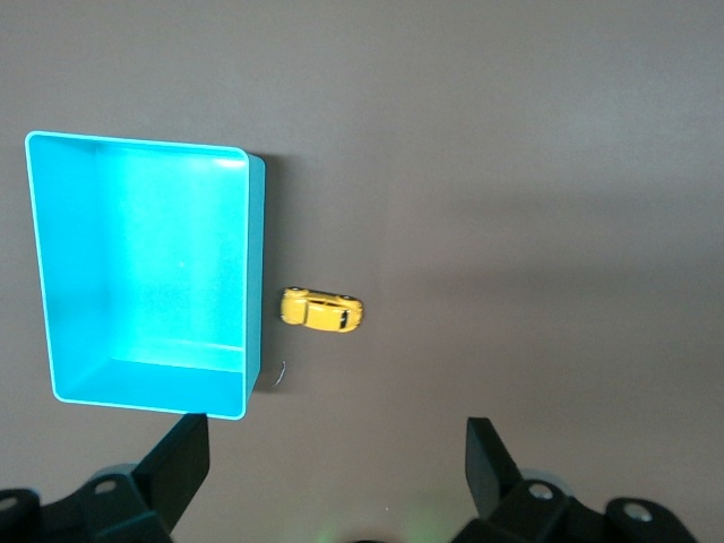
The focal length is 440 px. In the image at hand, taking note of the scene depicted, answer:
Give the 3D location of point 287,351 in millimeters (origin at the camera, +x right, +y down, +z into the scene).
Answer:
(-110, 106, 619)

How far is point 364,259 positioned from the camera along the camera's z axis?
0.582 metres

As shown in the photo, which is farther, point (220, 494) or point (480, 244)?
point (220, 494)

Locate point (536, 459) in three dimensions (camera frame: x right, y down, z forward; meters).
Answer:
(0.255, 0.273, 0.648)

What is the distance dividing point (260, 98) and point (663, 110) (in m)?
0.486

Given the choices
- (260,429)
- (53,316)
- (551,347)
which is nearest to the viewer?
(53,316)

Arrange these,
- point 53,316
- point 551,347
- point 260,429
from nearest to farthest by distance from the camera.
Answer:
point 53,316 < point 551,347 < point 260,429

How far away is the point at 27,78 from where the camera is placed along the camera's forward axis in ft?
1.766

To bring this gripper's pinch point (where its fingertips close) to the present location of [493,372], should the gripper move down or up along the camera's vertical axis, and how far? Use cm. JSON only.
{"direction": "down", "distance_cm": 7.3}

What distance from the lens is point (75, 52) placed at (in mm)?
529

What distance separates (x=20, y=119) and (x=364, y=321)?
511mm

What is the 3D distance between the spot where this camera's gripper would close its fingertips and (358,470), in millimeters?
550

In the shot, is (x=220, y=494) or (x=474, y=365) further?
(x=220, y=494)

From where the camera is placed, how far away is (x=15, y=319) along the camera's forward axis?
62.2 centimetres

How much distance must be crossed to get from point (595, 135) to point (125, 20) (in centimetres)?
58.3

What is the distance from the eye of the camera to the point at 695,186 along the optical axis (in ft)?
1.778

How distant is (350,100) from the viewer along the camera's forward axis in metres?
0.531

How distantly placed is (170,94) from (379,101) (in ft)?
0.847

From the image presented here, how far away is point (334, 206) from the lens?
56.5 cm

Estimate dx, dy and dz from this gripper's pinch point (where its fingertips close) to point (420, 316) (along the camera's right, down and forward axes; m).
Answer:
(0.085, -0.008, 0.434)

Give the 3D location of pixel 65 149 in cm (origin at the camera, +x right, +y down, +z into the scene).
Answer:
(-34.9, -14.7, 50.4)

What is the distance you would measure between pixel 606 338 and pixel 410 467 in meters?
0.339

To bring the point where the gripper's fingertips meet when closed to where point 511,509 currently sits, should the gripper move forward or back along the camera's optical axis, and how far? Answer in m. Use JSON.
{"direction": "back", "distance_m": 0.065}

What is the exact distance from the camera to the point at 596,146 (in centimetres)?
53.4

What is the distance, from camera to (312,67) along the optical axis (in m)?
0.523

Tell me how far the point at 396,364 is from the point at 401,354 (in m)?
0.017

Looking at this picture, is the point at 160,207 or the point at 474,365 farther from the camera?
the point at 474,365
